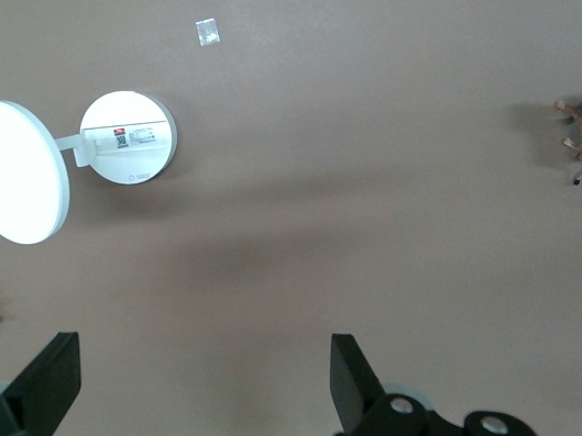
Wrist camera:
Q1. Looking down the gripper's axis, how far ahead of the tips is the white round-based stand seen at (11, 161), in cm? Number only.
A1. 17.4

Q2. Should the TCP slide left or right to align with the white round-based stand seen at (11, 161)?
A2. left

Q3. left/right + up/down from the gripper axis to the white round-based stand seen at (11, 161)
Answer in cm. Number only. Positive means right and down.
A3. [-16.4, -6.3]

